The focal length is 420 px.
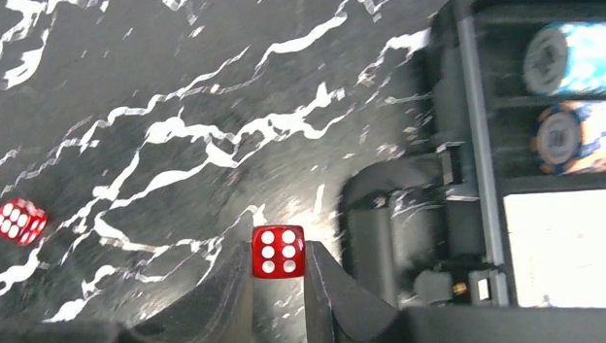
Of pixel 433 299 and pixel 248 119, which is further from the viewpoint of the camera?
pixel 248 119

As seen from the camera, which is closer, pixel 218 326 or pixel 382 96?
pixel 218 326

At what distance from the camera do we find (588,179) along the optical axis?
239 mm

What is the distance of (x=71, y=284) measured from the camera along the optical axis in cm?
21.9

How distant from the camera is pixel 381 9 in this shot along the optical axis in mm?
273

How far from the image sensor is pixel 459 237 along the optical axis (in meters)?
0.222

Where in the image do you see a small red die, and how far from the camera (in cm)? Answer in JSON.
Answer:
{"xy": [278, 250], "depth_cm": 13.6}

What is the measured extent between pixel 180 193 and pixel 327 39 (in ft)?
0.424

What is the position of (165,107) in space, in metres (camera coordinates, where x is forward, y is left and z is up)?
(0.243, 0.080, 0.037)

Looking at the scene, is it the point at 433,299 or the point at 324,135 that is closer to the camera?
the point at 433,299

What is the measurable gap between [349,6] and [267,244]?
0.188 m

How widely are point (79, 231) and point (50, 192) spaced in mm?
27

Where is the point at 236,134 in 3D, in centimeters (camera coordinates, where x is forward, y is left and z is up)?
(24.6, 3.9, 2.1)

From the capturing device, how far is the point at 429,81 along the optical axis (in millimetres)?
258

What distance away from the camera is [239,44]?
25.6 cm

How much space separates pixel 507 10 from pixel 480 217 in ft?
0.391

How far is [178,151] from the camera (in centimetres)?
24.0

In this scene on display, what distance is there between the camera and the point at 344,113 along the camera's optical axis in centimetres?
25.7
